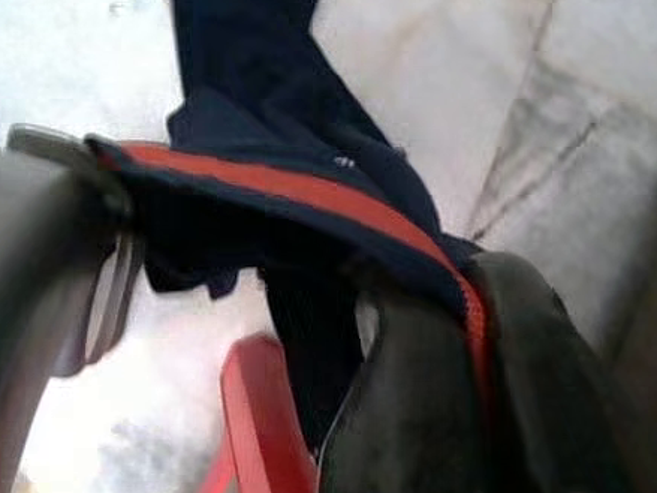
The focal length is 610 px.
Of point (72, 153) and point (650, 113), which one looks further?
point (650, 113)

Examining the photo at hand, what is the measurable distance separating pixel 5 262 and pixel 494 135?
0.588 meters

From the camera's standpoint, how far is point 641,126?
25.60 inches

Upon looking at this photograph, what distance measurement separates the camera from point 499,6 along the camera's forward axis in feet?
1.935

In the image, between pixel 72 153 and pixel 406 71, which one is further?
pixel 406 71

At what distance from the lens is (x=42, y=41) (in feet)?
1.651

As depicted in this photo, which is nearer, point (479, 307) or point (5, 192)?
point (479, 307)

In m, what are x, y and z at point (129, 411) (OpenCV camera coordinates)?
(-0.196, 0.163, 0.604)

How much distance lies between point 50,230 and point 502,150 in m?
0.581

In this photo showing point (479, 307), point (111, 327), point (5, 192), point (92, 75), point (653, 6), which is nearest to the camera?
point (479, 307)

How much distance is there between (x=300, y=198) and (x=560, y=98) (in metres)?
0.617

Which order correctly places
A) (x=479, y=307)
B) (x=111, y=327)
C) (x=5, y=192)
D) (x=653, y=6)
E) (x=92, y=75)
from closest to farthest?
(x=479, y=307) → (x=5, y=192) → (x=111, y=327) → (x=92, y=75) → (x=653, y=6)

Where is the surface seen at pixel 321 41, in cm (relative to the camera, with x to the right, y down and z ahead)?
(-0.6, -18.8, 55.7)

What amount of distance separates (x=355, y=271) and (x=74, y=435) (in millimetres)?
610

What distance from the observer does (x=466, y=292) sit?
0.073 m

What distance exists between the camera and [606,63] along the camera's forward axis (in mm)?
628

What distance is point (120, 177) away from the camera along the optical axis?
0.365 ft

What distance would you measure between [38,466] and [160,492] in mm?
121

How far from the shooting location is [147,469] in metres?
0.622

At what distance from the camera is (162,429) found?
2.018ft

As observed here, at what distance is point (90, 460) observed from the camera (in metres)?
0.608

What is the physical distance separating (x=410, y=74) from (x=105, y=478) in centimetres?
50.6

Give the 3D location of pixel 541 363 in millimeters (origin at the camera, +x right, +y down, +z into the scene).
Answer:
(22, 12, 60)
